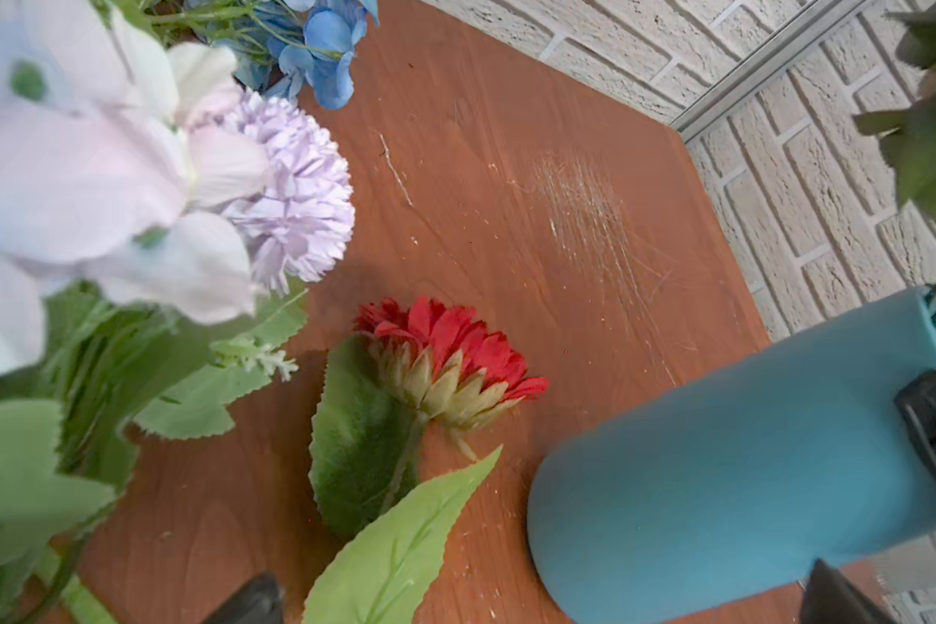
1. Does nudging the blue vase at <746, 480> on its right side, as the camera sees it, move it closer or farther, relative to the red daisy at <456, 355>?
closer
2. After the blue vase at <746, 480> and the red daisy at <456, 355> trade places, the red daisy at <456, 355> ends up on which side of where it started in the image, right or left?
right
